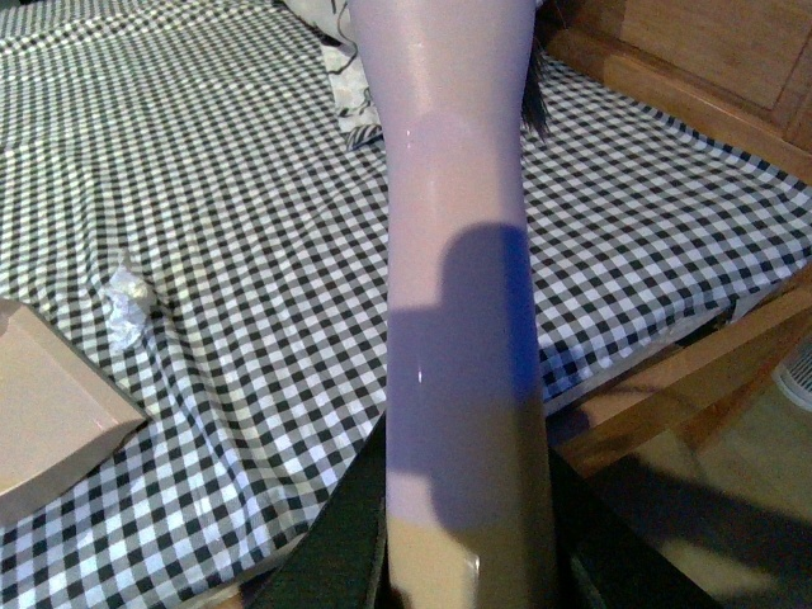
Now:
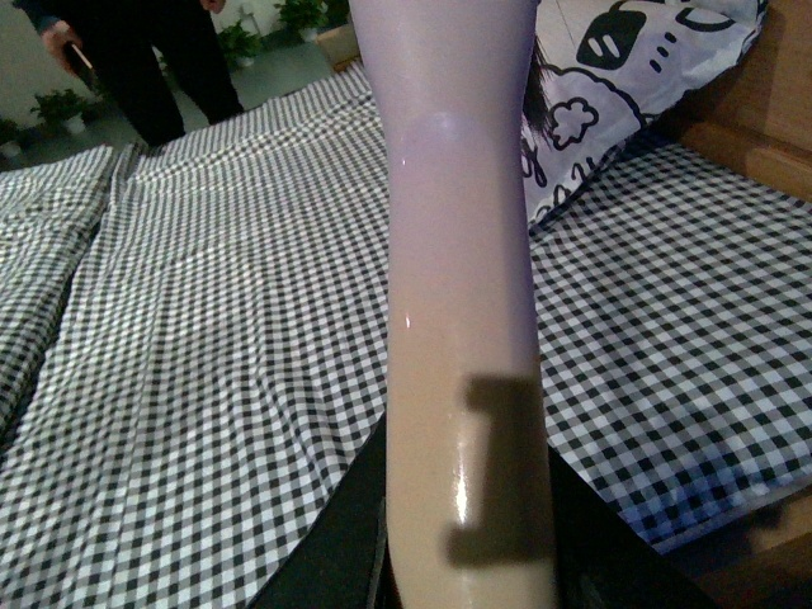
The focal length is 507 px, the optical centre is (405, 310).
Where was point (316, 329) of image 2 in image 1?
[160, 232]
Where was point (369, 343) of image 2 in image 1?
[222, 245]
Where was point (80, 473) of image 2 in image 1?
out of view
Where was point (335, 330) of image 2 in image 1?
[183, 233]
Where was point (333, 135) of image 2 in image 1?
[180, 25]
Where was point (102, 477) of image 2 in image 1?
out of view
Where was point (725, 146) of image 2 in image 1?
[585, 53]
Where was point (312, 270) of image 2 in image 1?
[156, 171]
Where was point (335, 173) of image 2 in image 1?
[184, 67]
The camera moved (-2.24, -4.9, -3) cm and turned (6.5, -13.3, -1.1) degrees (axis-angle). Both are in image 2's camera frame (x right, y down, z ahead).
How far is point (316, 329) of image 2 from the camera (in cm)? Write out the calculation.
Match in image 1: (160, 232)
Lens distortion: small
With the camera's turn undone = (160, 232) rotated by (-6.5, 13.3, 1.1) degrees = (295, 291)
Disparity in y = 291 - 329 = -38 px
Pixels from centre = 291 - 310 = -19 px
Depth = (focal length · move down - pixels from centre · move ahead) / disparity = (507 · (-4.9) - (-19) · (-3)) / (-38) = (-2484.3 - 57) / (-38) = -2541.3 / (-38) = 66.9 cm
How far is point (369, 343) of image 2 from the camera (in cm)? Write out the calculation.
Match in image 1: (222, 245)
Lens distortion: small
With the camera's turn undone = (222, 245) rotated by (-6.5, 13.3, 1.1) degrees = (348, 303)
Disparity in y = 303 - 343 = -40 px
Pixels from centre = 303 - 310 = -7 px
Depth = (focal length · move down - pixels from centre · move ahead) / disparity = (507 · (-4.9) - (-7) · (-3)) / (-40) = (-2484.3 - 21) / (-40) = -2505.3 / (-40) = 62.6 cm
